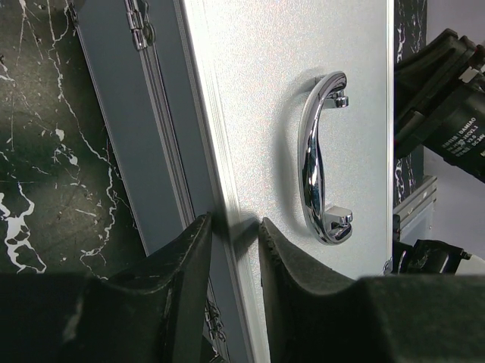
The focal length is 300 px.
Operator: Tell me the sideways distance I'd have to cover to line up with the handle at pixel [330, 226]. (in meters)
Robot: right 0.057 m
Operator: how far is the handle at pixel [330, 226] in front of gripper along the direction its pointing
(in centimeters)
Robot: 1.1 cm
